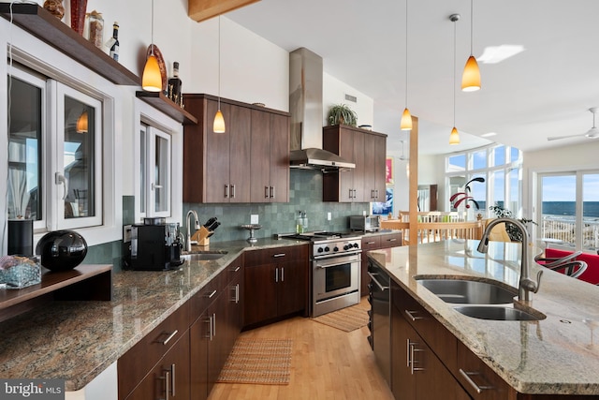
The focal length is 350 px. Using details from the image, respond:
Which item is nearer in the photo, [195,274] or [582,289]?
[582,289]

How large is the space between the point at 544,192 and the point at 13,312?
9658 millimetres

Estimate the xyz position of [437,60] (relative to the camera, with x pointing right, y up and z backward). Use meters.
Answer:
(1.62, 1.64, -4.09)

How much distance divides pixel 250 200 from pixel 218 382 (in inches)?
70.8

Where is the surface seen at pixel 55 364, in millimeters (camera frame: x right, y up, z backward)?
(-694, -469, -989)

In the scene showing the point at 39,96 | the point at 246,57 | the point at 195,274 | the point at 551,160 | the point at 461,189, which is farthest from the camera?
the point at 461,189

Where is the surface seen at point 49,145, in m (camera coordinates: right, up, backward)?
(-1.28, 0.28, -1.77)

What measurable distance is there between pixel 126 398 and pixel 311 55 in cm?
429

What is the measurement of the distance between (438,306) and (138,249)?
1.89 metres

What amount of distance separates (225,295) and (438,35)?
328 cm

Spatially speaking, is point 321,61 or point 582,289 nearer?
point 582,289

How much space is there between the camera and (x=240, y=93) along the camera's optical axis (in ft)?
13.3

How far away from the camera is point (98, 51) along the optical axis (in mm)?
1766

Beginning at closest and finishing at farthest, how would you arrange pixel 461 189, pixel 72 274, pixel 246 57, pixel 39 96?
pixel 72 274 → pixel 39 96 → pixel 246 57 → pixel 461 189

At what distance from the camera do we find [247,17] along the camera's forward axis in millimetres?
3830

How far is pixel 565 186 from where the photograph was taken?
7715 mm

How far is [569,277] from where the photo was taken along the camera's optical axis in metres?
2.04

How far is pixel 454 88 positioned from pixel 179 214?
399 centimetres

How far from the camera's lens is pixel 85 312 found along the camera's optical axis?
4.78 ft

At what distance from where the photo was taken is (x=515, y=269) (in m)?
2.32

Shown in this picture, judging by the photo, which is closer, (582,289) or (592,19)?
(582,289)

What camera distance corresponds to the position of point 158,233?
2344mm

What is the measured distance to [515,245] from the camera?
370 centimetres
